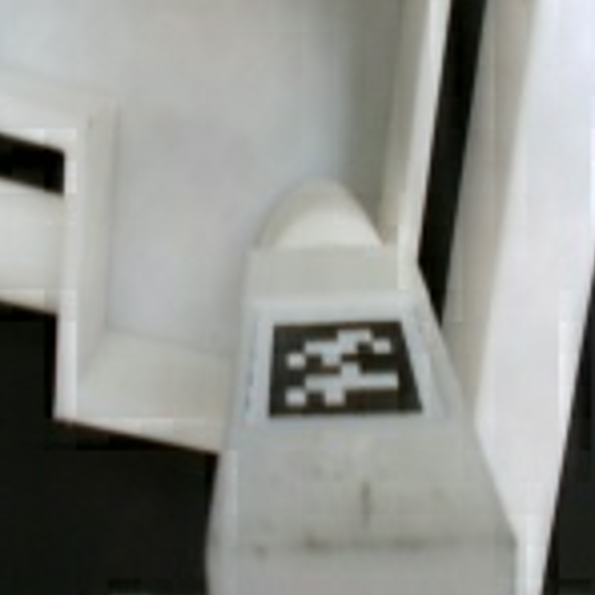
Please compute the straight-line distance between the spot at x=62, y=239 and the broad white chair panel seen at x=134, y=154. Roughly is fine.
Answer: 2 cm
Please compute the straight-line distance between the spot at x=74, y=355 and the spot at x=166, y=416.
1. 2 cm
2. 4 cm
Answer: 1.
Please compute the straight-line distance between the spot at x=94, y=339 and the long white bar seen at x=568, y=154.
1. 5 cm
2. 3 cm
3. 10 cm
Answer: 3.
